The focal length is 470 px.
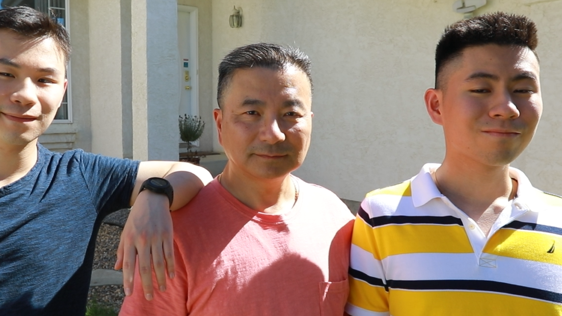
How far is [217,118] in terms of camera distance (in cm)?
150

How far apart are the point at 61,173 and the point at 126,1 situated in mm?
6374

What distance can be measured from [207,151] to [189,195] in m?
7.14

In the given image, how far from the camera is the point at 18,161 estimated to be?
1.50 m

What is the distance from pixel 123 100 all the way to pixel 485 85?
6600 mm

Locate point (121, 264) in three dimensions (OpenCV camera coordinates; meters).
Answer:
(-0.44, 0.29, 1.24)

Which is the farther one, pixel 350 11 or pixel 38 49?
pixel 350 11

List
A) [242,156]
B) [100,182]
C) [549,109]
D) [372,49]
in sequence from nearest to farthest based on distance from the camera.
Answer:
1. [242,156]
2. [100,182]
3. [549,109]
4. [372,49]

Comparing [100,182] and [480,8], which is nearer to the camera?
[100,182]

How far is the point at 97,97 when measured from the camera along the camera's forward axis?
8105mm

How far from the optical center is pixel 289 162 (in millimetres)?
1428

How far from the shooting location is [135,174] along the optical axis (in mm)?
1775

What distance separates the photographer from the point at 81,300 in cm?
155

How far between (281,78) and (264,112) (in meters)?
0.12

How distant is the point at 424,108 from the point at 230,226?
4.92 meters

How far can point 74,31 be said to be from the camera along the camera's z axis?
8108 mm

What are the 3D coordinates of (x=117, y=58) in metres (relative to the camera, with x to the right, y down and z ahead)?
(-2.65, -1.61, 7.27)

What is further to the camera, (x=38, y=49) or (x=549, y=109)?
(x=549, y=109)

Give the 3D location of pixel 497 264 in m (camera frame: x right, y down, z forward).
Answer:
(0.60, 0.30, 1.45)

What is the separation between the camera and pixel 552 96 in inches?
195

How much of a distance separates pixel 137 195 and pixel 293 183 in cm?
59

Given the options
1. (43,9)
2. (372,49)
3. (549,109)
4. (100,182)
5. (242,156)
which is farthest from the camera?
(43,9)

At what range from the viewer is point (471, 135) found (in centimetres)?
154
